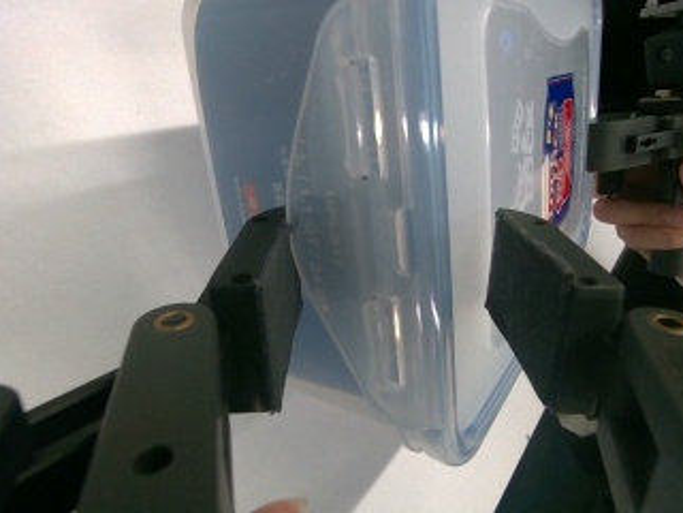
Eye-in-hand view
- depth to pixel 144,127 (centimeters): 15
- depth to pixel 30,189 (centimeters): 12
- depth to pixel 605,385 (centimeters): 7
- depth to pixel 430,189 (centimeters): 9
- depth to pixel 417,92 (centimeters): 8
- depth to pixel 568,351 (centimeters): 8
